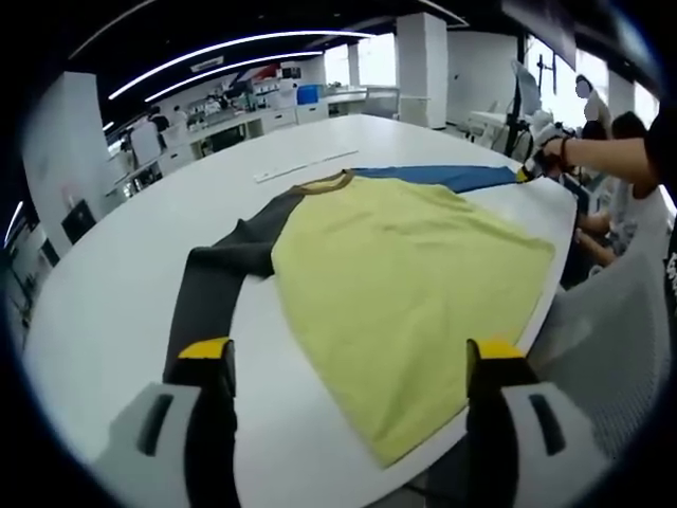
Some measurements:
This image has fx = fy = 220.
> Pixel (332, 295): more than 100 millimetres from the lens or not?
Yes.
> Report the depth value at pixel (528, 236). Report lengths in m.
~0.276 metres.
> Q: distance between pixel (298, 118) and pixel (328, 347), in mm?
~2490 millimetres.
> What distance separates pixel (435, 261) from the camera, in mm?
~261 millimetres.
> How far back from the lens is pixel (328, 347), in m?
~0.193 metres.
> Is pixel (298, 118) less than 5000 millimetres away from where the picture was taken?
Yes.
